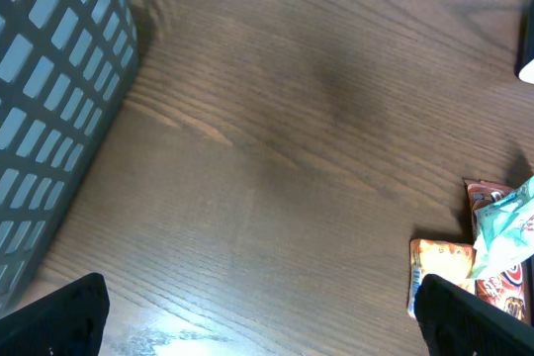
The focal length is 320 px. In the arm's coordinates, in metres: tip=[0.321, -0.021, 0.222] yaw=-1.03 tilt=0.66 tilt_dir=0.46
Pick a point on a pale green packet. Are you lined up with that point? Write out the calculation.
Pale green packet: pixel (519, 221)
Where the gripper would land if lowered vertically: (245, 258)
Offset right in the image ≈ 0.247 m
Offset up in the image ≈ 0.036 m
Image right, in the arm's axes = (cos(yaw), sin(yaw)) = (cos(-1.03), sin(-1.03)) = (0.515, -0.857)
Image up, in the arm's axes = (-sin(yaw), cos(yaw)) = (0.857, 0.515)
Move = offset right × image right + offset up × image up = 0.247 × (0.515, -0.857) + 0.036 × (0.857, 0.515) = (0.158, -0.193) m
Goal = tip + move = (0.321, -0.021) + (0.158, -0.193) = (0.479, -0.214) m
Length of the move = √(0.158² + (-0.193)²) = 0.249 m
Lined up (within 0.02 m)? 0.249 ≥ 0.02, so no
